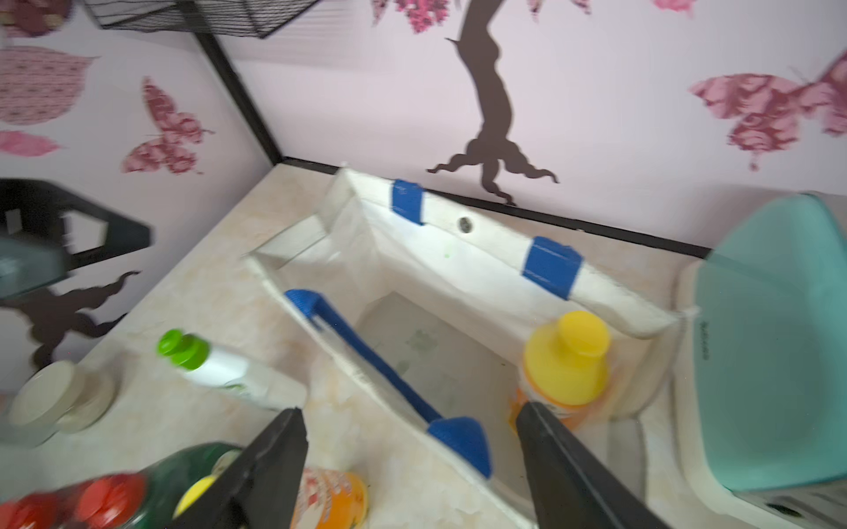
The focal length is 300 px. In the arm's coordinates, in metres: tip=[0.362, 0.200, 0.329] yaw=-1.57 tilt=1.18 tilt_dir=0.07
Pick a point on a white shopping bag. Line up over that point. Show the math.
White shopping bag: pixel (421, 292)
Spot straight below the gripper: (459, 500)
Error right in the picture ~ -0.032 m
Error up in the picture ~ 0.218 m
Picture right, in the arm's axes = (cos(yaw), sin(yaw)) = (cos(-1.57), sin(-1.57)) = (0.001, -1.000)
Picture up, in the arm's axes = (-sin(yaw), cos(yaw)) = (1.000, 0.001)
Move = error right * picture right + error up * picture up = -0.032 * (0.001, -1.000) + 0.218 * (1.000, 0.001) = (0.218, 0.032) m
Target = tip + move = (0.362, 0.200) + (0.218, 0.032) = (0.580, 0.232) m
Length of the move = sqrt(0.218**2 + 0.032**2) = 0.220 m
Lined up before moving (within 0.02 m)? 0.220 >= 0.02, so no
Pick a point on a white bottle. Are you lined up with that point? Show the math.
White bottle: pixel (210, 366)
Spot straight below the gripper: (459, 500)
Error right in the picture ~ -0.235 m
Error up in the picture ~ 0.089 m
Picture right, in the arm's axes = (cos(yaw), sin(yaw)) = (cos(-1.57), sin(-1.57)) = (0.001, -1.000)
Picture up, in the arm's axes = (-sin(yaw), cos(yaw)) = (1.000, 0.001)
Move = error right * picture right + error up * picture up = -0.235 * (0.001, -1.000) + 0.089 * (1.000, 0.001) = (0.089, 0.235) m
Target = tip + move = (0.362, 0.200) + (0.089, 0.235) = (0.451, 0.435) m
Length of the move = sqrt(0.089**2 + 0.235**2) = 0.251 m
Lined up (within 0.02 m)? 0.251 >= 0.02, so no
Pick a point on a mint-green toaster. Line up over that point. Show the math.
Mint-green toaster: pixel (760, 381)
Spot straight below the gripper: (459, 500)
Error right in the picture ~ 0.260 m
Error up in the picture ~ 0.066 m
Picture right, in the arm's axes = (cos(yaw), sin(yaw)) = (cos(-1.57), sin(-1.57)) = (0.001, -1.000)
Picture up, in the arm's axes = (-sin(yaw), cos(yaw)) = (1.000, 0.001)
Move = error right * picture right + error up * picture up = 0.260 * (0.001, -1.000) + 0.066 * (1.000, 0.001) = (0.066, -0.260) m
Target = tip + move = (0.362, 0.200) + (0.066, -0.260) = (0.428, -0.060) m
Length of the move = sqrt(0.066**2 + (-0.260)**2) = 0.268 m
Lined up before moving (within 0.02 m)? 0.268 >= 0.02, so no
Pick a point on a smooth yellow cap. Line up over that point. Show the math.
Smooth yellow cap: pixel (566, 368)
Spot straight below the gripper: (459, 500)
Error right in the picture ~ 0.084 m
Error up in the picture ~ 0.052 m
Picture right, in the arm's axes = (cos(yaw), sin(yaw)) = (cos(-1.57), sin(-1.57)) = (0.001, -1.000)
Picture up, in the arm's axes = (-sin(yaw), cos(yaw)) = (1.000, 0.001)
Move = error right * picture right + error up * picture up = 0.084 * (0.001, -1.000) + 0.052 * (1.000, 0.001) = (0.052, -0.084) m
Target = tip + move = (0.362, 0.200) + (0.052, -0.084) = (0.414, 0.116) m
Length of the move = sqrt(0.052**2 + (-0.084)**2) = 0.099 m
Lined up before moving (within 0.02 m)? 0.099 >= 0.02, so no
